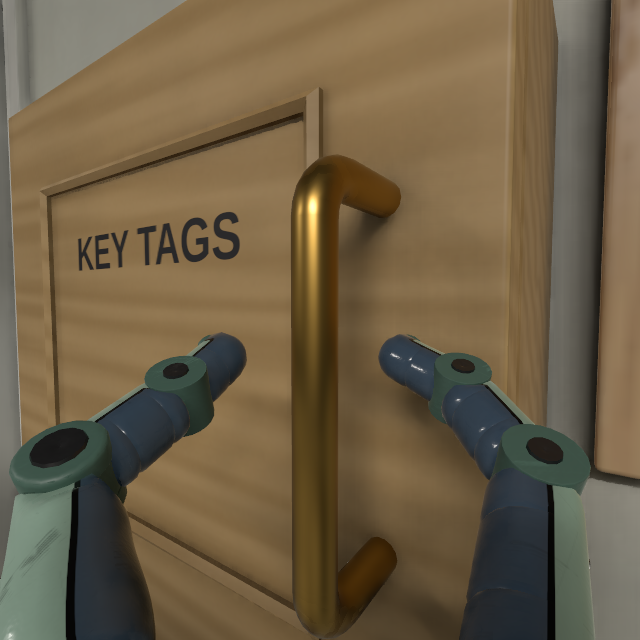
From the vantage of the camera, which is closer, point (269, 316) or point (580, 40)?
point (269, 316)

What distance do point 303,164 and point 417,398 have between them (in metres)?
0.085

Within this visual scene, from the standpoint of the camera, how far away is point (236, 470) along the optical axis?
0.529 feet

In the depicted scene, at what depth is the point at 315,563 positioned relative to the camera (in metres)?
0.089

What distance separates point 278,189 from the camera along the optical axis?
0.467 ft

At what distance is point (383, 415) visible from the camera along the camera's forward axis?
0.403 ft

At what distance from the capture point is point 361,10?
0.121 meters

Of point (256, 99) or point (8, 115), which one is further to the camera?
point (8, 115)

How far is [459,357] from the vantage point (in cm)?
8.0

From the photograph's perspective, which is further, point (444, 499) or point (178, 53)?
point (178, 53)

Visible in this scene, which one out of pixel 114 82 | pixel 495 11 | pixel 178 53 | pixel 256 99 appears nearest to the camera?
pixel 495 11

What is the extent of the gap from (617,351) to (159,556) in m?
0.229

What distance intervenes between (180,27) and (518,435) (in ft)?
0.651

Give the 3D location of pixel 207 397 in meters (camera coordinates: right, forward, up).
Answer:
(-0.022, 0.077, -0.015)

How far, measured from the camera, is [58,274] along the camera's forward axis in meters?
0.242

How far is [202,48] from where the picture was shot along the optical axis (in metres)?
0.161

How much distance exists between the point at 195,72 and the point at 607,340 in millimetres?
205

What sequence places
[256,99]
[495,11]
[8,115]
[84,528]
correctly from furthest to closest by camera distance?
[8,115] > [256,99] > [495,11] > [84,528]

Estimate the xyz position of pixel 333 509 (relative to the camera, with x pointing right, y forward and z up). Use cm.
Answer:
(0.3, 9.1, -4.3)

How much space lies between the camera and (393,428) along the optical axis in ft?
0.397

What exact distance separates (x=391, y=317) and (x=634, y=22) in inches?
6.35

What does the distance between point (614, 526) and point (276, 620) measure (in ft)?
0.526

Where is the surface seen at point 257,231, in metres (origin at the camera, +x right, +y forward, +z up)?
(-0.023, 0.149, 0.033)
